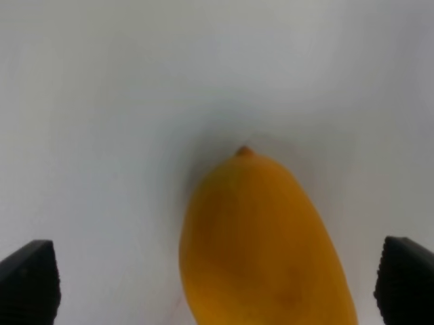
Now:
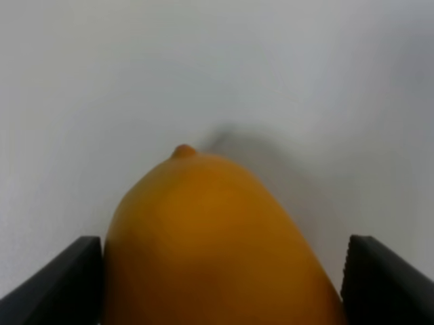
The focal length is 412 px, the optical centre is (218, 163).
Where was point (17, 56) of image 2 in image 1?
[97, 83]
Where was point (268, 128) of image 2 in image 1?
[285, 140]
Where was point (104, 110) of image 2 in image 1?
[162, 125]
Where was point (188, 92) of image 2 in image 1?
[224, 111]
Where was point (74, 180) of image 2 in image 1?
[141, 178]
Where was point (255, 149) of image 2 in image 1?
[275, 156]
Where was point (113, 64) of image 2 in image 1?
[169, 90]
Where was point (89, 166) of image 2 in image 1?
[151, 168]
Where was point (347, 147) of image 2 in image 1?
[344, 155]
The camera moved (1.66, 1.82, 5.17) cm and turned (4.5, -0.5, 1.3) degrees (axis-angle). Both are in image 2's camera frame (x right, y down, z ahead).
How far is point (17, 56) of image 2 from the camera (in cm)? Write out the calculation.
In image 1: (97, 83)
Lens distortion: small
Without the rotation = (97, 83) rotated by (-4.5, 0.5, -1.3) degrees = (101, 119)
Disparity in x = 101 - 17 = 84 px
Pixels from centre = 101 - 218 = -117 px
Depth = (focal length * move right - pixels from centre * move ahead) / disparity = (412 * 1.66 - (-117) * 5.17) / 84 = (683.92 - (-604.89)) / 84 = 1288.81 / 84 = 15.3 cm
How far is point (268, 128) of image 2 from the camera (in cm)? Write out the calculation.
In image 1: (285, 140)
Lens distortion: small
Without the rotation = (285, 140) rotated by (-4.5, 0.5, -1.3) degrees = (288, 171)
Disparity in y = 171 - 128 = 43 px
Pixels from centre = 171 - 163 = 8 px
Depth = (focal length * move down - pixels from centre * move ahead) / disparity = (412 * 1.82 - 8 * 5.17) / 43 = (749.84 - 41.36) / 43 = 708.48 / 43 = 16.5 cm
